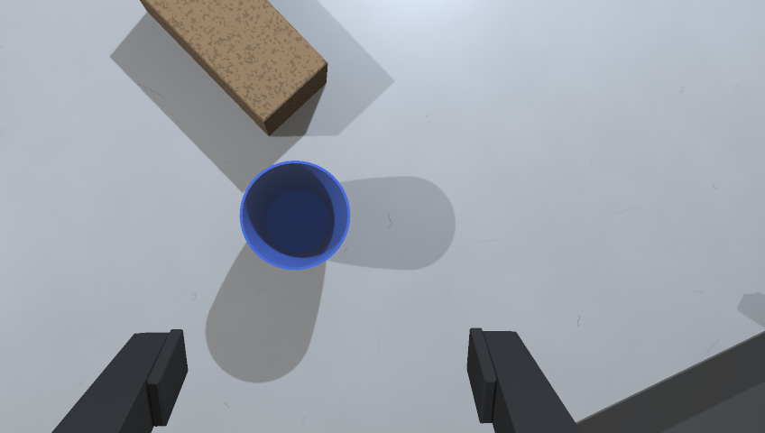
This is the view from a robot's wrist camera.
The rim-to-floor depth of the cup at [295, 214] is 6.0 centimeters.
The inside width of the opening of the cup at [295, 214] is 5.3 centimeters.
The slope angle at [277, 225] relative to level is 0°.
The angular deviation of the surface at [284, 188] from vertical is 13°.
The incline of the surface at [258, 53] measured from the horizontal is 0°.
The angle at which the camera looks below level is 83°.
